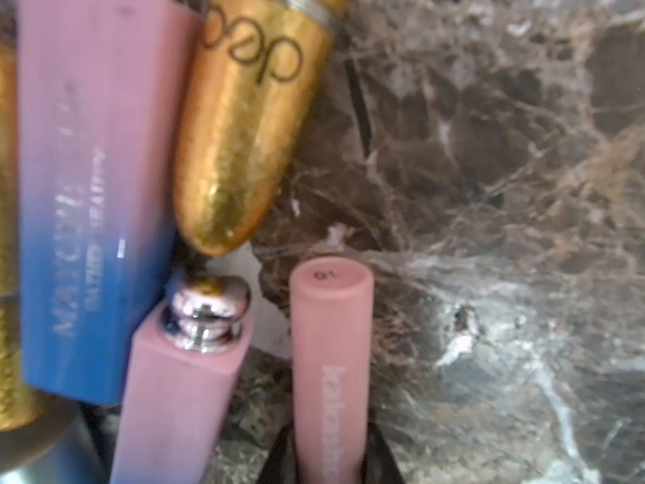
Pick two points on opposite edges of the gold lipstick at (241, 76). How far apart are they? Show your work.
Actual size ≈ 1.8 cm
Edges: (194, 62), (312, 98)
Apparent size = √((312 - 194)² + (98 - 62)²) = 123 px
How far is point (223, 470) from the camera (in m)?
0.102
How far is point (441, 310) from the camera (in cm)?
8.2
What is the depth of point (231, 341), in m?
0.070
